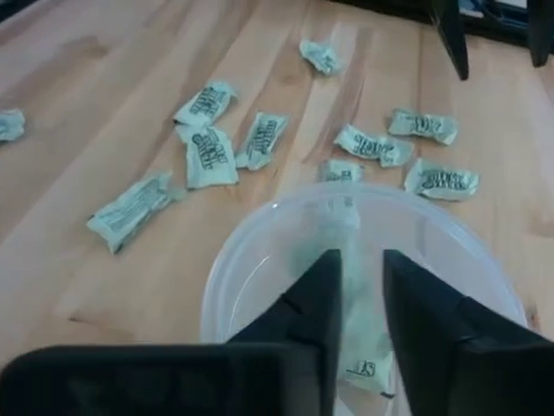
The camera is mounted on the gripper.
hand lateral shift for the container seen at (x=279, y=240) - 0.03 meters left.
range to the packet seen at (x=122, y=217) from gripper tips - 0.17 meters.
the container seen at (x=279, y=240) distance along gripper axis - 0.03 meters.
